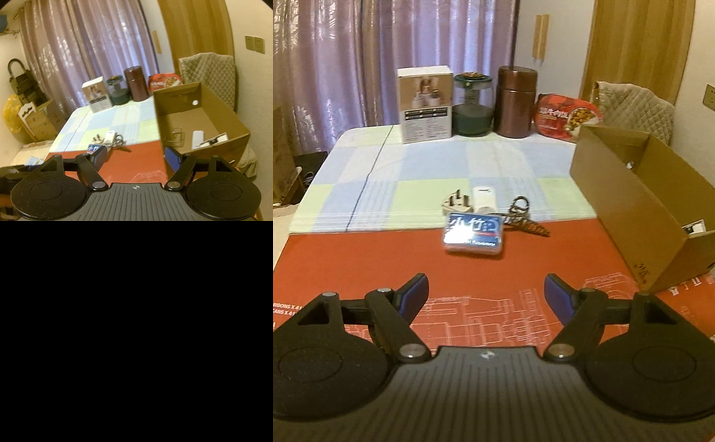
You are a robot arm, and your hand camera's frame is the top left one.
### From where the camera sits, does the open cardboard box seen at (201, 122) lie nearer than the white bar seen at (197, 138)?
no

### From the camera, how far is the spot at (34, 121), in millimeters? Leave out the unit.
1108

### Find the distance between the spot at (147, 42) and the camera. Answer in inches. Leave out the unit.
52.2

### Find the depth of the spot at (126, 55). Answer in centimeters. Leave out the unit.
142.1

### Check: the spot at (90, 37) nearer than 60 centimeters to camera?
no

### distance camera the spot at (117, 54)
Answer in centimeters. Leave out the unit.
140.8

